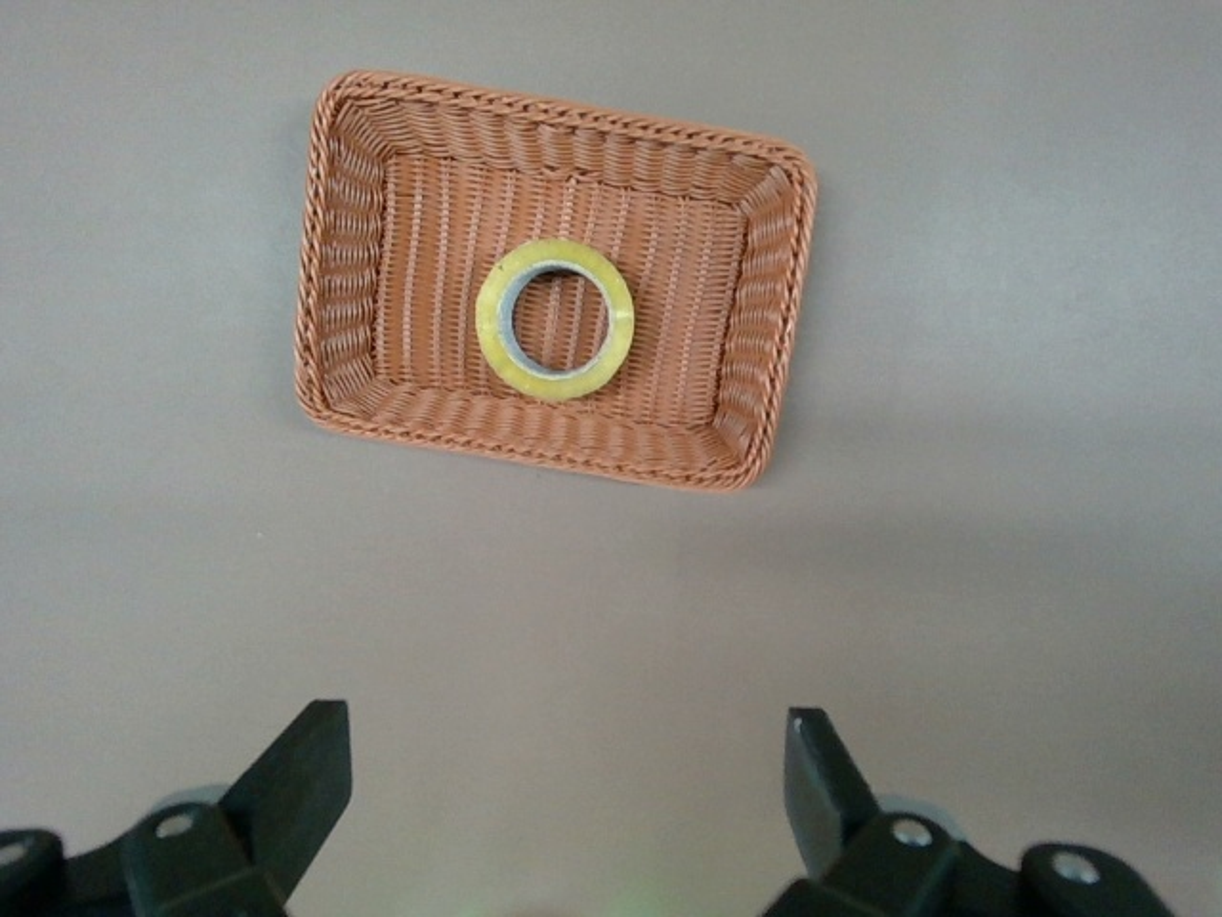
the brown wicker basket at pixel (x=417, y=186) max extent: 342 millimeters.
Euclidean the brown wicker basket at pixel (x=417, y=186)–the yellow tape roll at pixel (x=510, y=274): 109 millimeters.
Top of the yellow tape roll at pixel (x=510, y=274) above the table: 47 millimeters.
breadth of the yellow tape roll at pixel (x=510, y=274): 111 millimeters.
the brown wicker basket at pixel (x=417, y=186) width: 244 millimeters.
